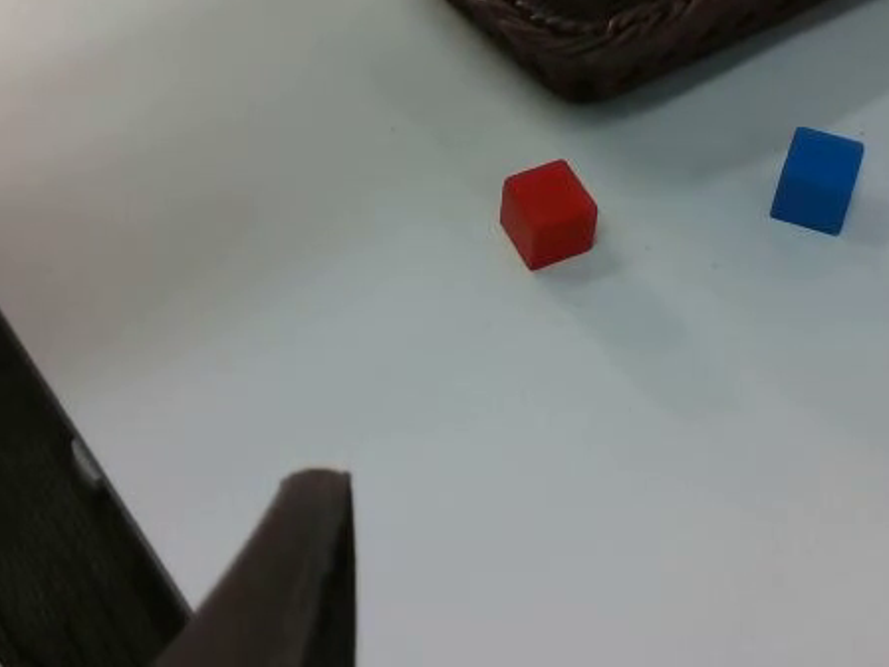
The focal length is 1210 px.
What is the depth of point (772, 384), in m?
0.455
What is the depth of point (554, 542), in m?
0.414
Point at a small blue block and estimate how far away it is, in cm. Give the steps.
Position in the image: (824, 161)
Endpoints: (804, 225), (830, 135)
Size in the image = √((830 − 804)² + (225 − 135)²) = 94 px
Real size ≈ 3.8 cm
Distance from the camera = focal length × real size ÷ size in the image = 1210 × 3.8 ÷ 94 = 48.9 cm
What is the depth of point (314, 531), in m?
0.100
